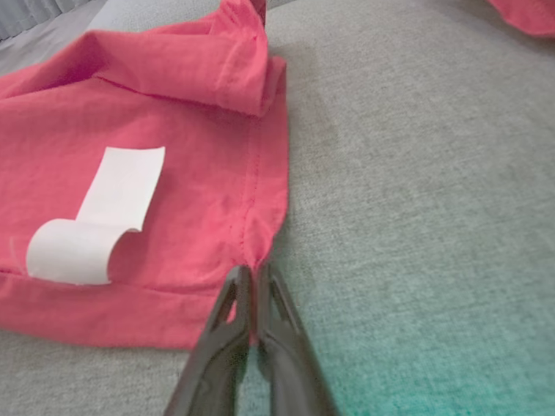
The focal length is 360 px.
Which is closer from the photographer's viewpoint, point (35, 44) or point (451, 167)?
point (451, 167)

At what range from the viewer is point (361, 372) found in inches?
3.56

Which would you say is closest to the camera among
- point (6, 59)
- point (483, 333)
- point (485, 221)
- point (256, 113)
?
point (483, 333)

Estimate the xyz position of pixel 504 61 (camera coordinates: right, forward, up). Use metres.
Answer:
(0.095, 0.163, 0.061)

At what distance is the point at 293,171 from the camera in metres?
0.144

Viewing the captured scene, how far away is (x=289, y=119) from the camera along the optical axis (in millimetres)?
169

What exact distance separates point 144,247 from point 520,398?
11.4 cm

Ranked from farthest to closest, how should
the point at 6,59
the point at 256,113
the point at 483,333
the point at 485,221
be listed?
the point at 6,59
the point at 256,113
the point at 485,221
the point at 483,333

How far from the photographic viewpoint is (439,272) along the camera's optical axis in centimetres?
10.4

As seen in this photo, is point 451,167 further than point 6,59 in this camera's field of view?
No

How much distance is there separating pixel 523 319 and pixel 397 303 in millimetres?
30

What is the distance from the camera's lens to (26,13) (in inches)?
125.61

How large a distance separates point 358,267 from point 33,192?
0.420 feet

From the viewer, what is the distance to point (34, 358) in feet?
0.366

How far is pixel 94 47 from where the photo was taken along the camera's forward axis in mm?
170

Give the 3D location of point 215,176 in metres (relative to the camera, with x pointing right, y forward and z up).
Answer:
(-0.024, 0.143, 0.013)

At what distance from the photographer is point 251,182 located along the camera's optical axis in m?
0.139

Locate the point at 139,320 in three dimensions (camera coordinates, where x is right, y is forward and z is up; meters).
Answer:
(-0.044, 0.108, -0.035)

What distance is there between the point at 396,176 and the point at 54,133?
0.466 feet

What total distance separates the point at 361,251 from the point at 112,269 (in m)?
0.081

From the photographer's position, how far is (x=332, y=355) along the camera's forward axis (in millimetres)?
94

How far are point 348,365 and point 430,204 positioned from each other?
2.31 inches

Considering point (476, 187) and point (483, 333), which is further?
point (476, 187)
